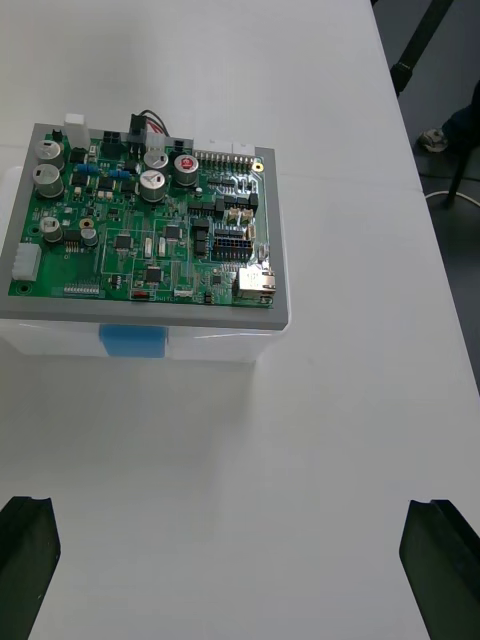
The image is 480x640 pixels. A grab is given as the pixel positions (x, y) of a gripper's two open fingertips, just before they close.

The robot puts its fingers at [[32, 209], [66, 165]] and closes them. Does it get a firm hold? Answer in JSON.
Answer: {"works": false, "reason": "blocked"}

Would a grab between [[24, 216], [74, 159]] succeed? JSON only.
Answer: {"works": false, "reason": "blocked"}

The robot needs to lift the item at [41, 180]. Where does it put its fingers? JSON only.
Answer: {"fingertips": [[24, 193], [73, 177]]}

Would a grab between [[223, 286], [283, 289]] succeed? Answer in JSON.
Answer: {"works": true}

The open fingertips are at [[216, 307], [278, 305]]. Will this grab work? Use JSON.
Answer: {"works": false, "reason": "slips"}

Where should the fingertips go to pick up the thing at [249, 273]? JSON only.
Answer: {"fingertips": [[254, 262], [254, 314]]}

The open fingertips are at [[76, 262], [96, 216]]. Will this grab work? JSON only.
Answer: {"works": true}

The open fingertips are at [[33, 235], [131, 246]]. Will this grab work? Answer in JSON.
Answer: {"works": false, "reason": "blocked"}

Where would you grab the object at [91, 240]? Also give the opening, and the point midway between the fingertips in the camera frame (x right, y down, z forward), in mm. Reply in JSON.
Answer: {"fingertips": [[79, 272], [92, 208]], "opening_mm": 52, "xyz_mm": [-100, -55, 264]}

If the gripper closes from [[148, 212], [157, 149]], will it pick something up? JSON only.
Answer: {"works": true}

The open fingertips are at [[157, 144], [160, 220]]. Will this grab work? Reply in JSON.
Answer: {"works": true}

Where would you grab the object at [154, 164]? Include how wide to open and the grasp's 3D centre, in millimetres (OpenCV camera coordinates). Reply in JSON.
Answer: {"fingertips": [[145, 216], [161, 147]], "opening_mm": 67, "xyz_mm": [-60, -105, 290]}

